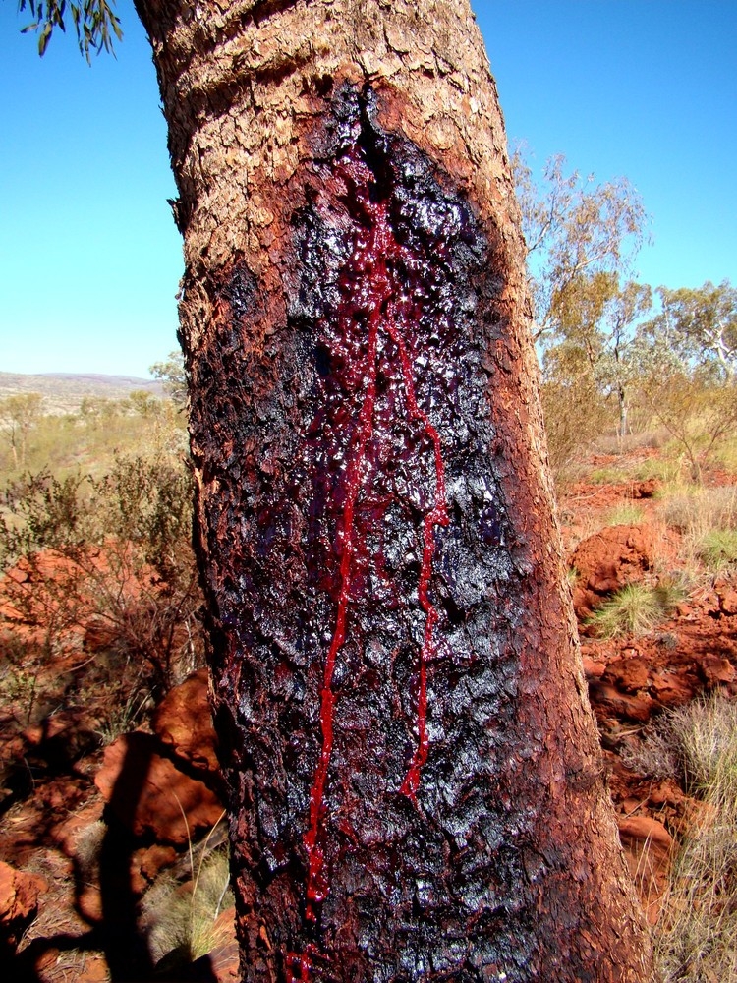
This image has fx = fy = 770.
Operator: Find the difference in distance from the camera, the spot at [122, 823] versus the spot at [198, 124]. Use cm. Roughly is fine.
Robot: approximately 101 centimetres
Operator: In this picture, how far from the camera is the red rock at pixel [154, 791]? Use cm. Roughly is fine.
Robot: approximately 174 centimetres
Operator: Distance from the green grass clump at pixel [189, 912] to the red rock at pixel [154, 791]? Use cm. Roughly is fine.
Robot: approximately 28 centimetres
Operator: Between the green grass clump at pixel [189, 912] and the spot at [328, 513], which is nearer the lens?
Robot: the spot at [328, 513]
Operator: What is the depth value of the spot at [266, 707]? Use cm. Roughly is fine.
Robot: approximately 66 centimetres
